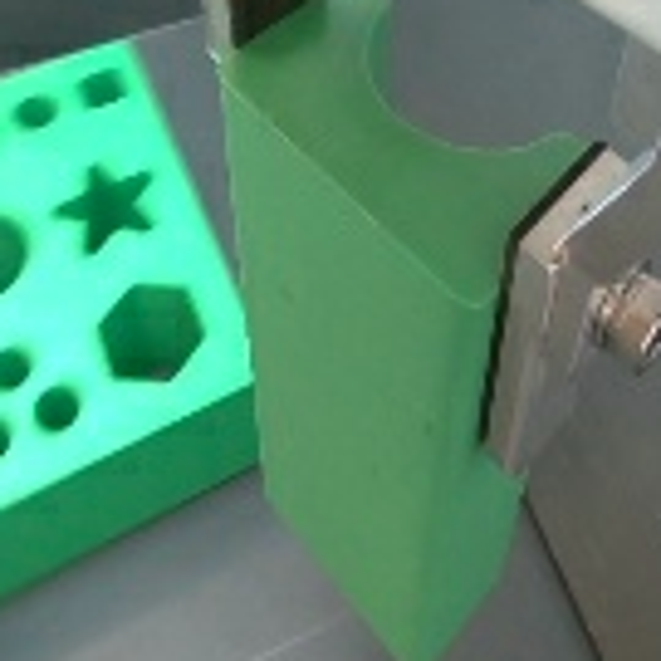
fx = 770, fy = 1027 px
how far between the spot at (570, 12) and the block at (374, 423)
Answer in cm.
32.5 centimetres
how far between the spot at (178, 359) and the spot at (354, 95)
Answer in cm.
30.5 centimetres
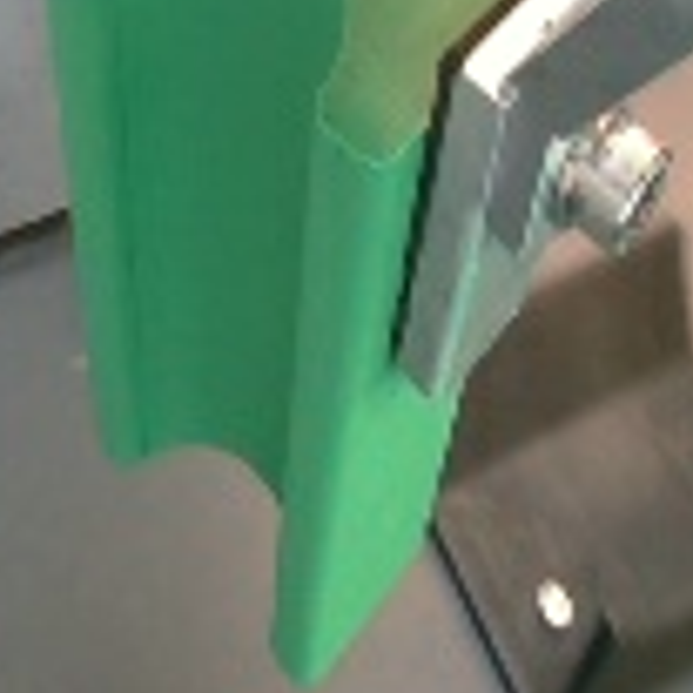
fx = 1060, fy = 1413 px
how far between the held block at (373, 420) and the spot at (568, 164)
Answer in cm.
4.6 centimetres
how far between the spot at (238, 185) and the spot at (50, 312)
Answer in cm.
25.9 centimetres
